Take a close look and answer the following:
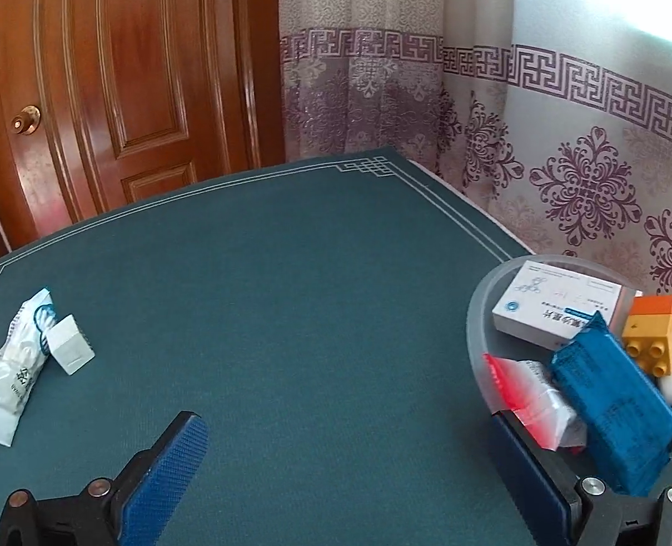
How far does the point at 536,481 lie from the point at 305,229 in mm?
317

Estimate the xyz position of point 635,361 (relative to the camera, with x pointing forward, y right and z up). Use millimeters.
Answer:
(135, 171, -44)

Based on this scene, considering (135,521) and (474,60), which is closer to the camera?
(135,521)

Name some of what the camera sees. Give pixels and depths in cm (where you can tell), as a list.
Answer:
- white packet (11, 369)
- orange-and-yellow brick (651, 330)
- red-and-clear pouch (529, 396)
- blue packet (618, 402): 12.0 cm
- small white block (70, 349): 20.1 cm
- white medicine box (551, 302): 20.2 cm

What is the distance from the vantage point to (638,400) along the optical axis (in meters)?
0.112

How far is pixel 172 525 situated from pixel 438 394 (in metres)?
0.178

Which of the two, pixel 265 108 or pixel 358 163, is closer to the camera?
pixel 358 163

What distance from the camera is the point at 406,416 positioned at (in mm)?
187

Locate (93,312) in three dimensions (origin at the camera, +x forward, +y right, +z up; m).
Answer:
(0.263, -0.230, -0.029)

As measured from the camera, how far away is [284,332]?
0.243 meters

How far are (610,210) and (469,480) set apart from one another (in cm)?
33.6

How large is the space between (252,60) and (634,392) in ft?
2.906

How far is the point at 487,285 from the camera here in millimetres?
227

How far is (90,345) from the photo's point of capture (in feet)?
0.731

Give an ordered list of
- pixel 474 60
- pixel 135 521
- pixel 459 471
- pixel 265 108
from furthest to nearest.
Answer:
pixel 265 108, pixel 474 60, pixel 459 471, pixel 135 521

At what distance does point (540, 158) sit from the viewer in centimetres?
30.6

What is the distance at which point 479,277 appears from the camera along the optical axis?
11.35 inches

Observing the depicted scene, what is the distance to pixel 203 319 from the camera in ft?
0.836
